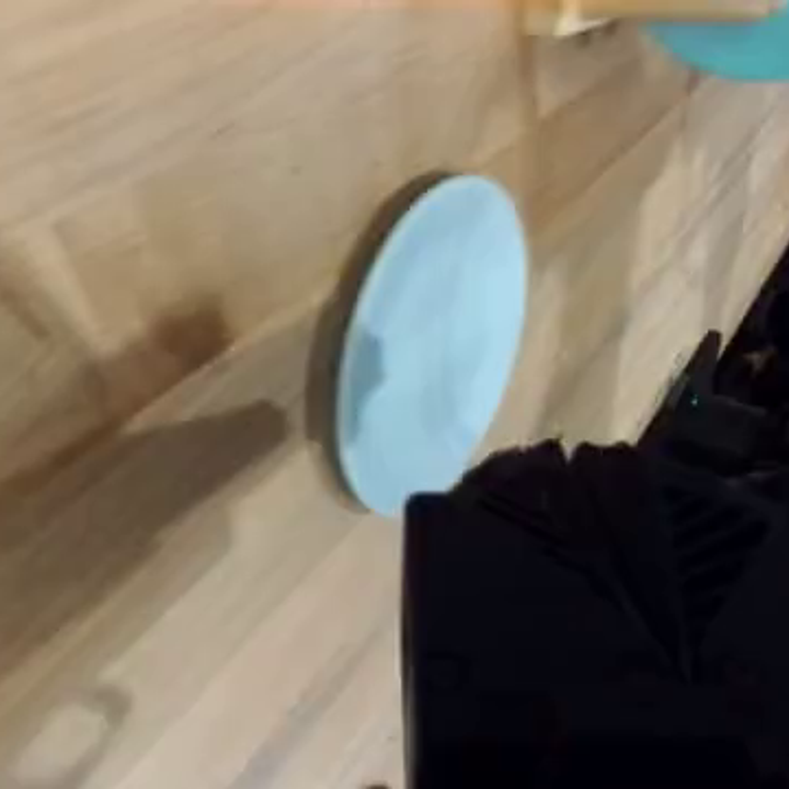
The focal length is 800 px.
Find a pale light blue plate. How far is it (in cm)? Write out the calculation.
Pixel: (432, 340)
Edge pixels: (375, 510), (486, 177)
Size in pixels = √((486 − 375)² + (510 − 177)²) = 351 px
True size ≈ 11.2 cm
Depth = focal length × true size / size in pixels = 800 × 11.2 / 351 = 25.5 cm
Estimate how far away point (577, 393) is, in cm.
42.6
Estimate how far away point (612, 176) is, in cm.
37.6
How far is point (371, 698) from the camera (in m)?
0.319
